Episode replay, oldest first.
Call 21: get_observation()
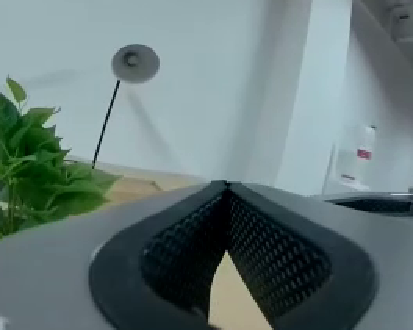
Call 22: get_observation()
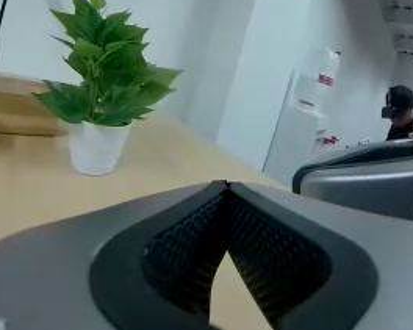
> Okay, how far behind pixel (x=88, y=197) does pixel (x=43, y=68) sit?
About 0.39 m.
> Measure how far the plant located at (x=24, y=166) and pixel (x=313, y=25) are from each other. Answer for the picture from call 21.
About 1.53 m.
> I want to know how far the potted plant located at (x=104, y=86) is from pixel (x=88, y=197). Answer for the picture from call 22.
About 0.17 m.
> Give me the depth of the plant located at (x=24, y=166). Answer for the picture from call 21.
About 0.27 m.
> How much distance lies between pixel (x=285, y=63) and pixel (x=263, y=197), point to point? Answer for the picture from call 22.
About 1.35 m.
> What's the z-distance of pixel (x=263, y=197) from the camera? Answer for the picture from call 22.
About 0.10 m.
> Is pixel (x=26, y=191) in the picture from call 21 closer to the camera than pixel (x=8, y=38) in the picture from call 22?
Yes.
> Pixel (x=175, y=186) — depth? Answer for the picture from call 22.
About 0.44 m.
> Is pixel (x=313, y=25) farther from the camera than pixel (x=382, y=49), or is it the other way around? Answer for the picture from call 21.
Pixel (x=382, y=49).
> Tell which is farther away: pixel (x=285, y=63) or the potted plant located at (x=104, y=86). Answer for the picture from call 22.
Pixel (x=285, y=63).
